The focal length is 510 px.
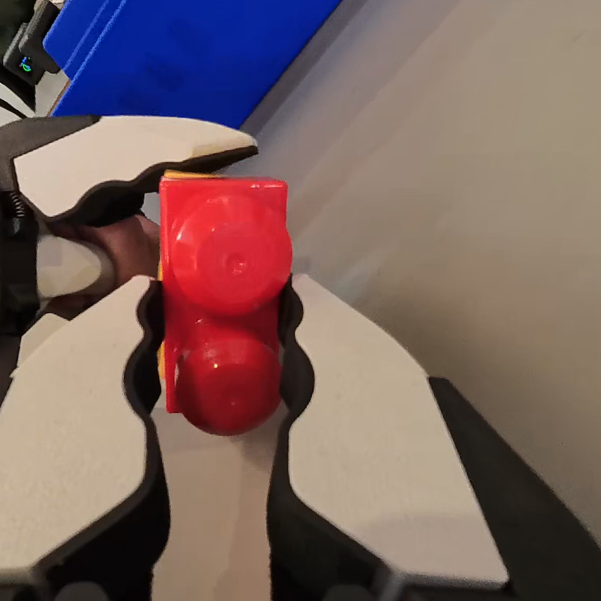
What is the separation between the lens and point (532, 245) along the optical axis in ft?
0.583

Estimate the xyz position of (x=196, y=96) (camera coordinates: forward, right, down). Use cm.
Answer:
(30.8, -6.6, -12.3)

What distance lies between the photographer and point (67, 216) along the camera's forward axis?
6.95 inches

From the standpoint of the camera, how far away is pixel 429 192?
21.4 centimetres

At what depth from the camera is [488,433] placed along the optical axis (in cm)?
8.7

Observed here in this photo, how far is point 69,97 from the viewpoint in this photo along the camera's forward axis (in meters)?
0.271

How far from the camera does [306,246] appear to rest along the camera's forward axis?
0.248 metres

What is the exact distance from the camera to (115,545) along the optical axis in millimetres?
64

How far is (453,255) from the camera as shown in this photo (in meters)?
0.194

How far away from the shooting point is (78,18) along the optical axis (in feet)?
1.388
